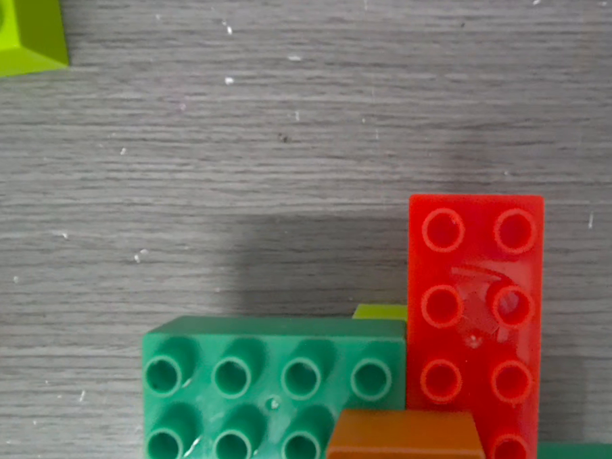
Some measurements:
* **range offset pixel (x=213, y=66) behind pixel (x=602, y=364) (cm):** 2.7
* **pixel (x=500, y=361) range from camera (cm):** 9.4
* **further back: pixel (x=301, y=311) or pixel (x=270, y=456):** pixel (x=301, y=311)
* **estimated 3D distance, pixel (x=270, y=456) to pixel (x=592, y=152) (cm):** 12.1
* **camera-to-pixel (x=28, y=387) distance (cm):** 17.4
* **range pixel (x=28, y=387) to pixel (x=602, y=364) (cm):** 18.8
